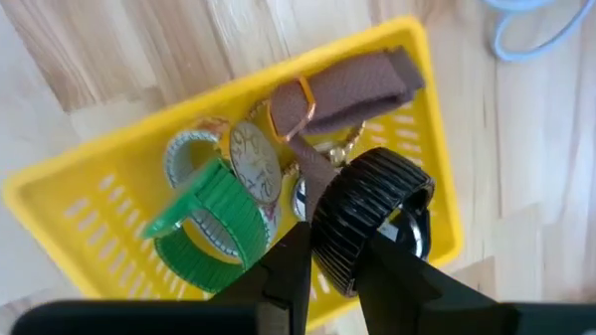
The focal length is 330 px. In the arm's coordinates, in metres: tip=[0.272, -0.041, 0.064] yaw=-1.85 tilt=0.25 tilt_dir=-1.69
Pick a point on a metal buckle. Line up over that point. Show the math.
Metal buckle: at (310, 100)
Spot straight below the gripper: (333, 235)
Error right in the image ≈ -0.003 m
Error up in the image ≈ 0.043 m
Image right, in the arm's axes = (cos(yaw), sin(yaw)) = (cos(-1.85), sin(-1.85)) = (-0.276, -0.961)
Image up, in the arm's axes = (-sin(yaw), cos(yaw)) = (0.961, -0.276)
Move = error right × image right + error up × image up = -0.003 × (-0.276, -0.961) + 0.043 × (0.961, -0.276) = (0.042, -0.009) m
New position = tip + move = (0.272, -0.041) + (0.042, -0.009) = (0.314, -0.050) m
Length of the move = √(0.042² + (-0.009)²) = 0.043 m
Lined up before moving (within 0.02 m)? 0.043 ≥ 0.02, so no
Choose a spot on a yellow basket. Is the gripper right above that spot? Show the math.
Yellow basket: at (74, 184)
Spot straight below the gripper: (333, 235)
Error right in the image ≈ -0.092 m
Error up in the image ≈ 0.010 m
Image right, in the arm's axes = (cos(yaw), sin(yaw)) = (cos(-1.85), sin(-1.85)) = (-0.276, -0.961)
Image up, in the arm's axes = (-sin(yaw), cos(yaw)) = (0.961, -0.276)
Move = error right × image right + error up × image up = -0.092 × (-0.276, -0.961) + 0.010 × (0.961, -0.276) = (0.035, 0.086) m
New position = tip + move = (0.272, -0.041) + (0.035, 0.086) = (0.307, 0.045) m
Length of the move = √(0.035² + 0.086²) = 0.093 m
Lined up (within 0.02 m)? 0.093 ≥ 0.02, so no
